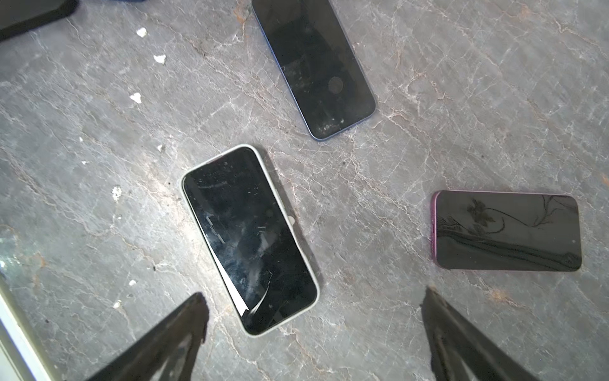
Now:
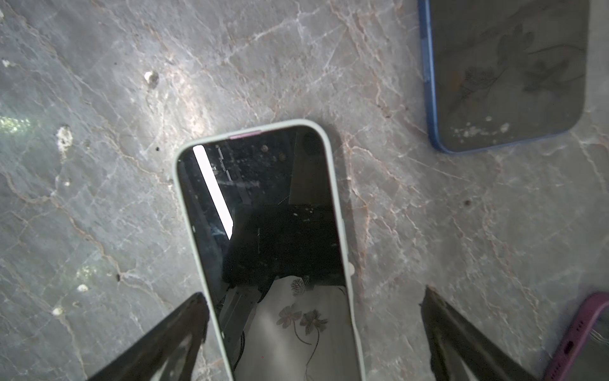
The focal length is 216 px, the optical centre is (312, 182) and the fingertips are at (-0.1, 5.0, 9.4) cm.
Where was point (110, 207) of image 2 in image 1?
[145, 224]
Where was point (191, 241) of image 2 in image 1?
[196, 226]
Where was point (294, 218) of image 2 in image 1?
[249, 195]
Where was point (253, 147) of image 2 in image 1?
[220, 164]
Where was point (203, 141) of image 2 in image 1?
[193, 169]
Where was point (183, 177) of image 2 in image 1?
[186, 191]
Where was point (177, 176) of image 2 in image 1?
[183, 192]
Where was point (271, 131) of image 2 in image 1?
[227, 154]
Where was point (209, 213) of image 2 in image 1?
[203, 205]
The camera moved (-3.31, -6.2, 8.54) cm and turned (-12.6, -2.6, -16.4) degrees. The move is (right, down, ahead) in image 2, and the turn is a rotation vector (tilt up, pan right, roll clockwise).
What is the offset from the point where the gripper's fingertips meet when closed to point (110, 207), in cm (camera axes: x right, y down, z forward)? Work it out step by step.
Match in image 1: (145, 224)
Lens distortion: small
Corrected for the turn = (145, 224) rotated by (12.6, 2.6, 16.4) degrees = (161, 130)
Disparity in y = 130 - 207 = -77 px
Pixels from centre = 130 - 182 = -52 px
Depth = (focal length * move down - pixels from centre * move ahead) / disparity = (216 * (-6.2) - (-52) * 8.54) / (-77) = (-1339.2 - (-444.08)) / (-77) = -895.12 / (-77) = 11.6 cm
Right of the camera: about -10.9 cm
Down from the camera: about 1.2 cm
From the fingertips = (right, down, depth) - fingertips = (-10.9, 1.2, 11.6) - (-0.1, 5.0, 9.4) = (-10.8, -3.8, 2.2) cm
Would the fingertips close on that exact spot? no
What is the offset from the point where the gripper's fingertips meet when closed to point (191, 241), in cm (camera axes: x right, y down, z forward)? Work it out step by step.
Match in image 1: (196, 226)
Lens distortion: small
Corrected for the turn = (196, 226) rotated by (12.6, 2.6, 16.4) degrees = (208, 146)
Disparity in y = 146 - 241 = -95 px
Pixels from centre = 146 - 182 = -36 px
Depth = (focal length * move down - pixels from centre * move ahead) / disparity = (216 * (-6.2) - (-36) * 8.54) / (-95) = (-1339.2 - (-307.44)) / (-95) = -1031.76 / (-95) = 10.9 cm
Right of the camera: about -6.2 cm
Down from the camera: about 2.8 cm
From the fingertips = (right, down, depth) - fingertips = (-6.2, 2.8, 10.9) - (-0.1, 5.0, 9.4) = (-6.1, -2.2, 1.5) cm
Would the fingertips close on that exact spot? no
